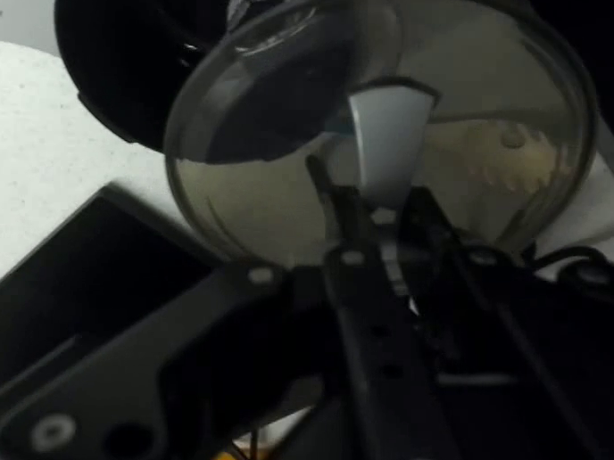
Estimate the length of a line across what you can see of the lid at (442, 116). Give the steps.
Actual size ≈ 10.6 cm
Endpoints: (166, 133), (595, 107)
Size in the image = sqrt((595 - 166)^2 + (133 - 107)^2) = 430 px
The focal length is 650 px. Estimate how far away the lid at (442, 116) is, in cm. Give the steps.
Distance = focal length * actual size / size in the image = 650 * 10.6 / 430 = 16.0 cm
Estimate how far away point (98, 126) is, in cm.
37.8
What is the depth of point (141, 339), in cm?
10.2
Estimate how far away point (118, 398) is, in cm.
9.0
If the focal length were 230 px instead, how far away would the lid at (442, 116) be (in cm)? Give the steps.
Distance = focal length * actual size / size in the image = 230 * 10.6 / 430 = 5.7 cm
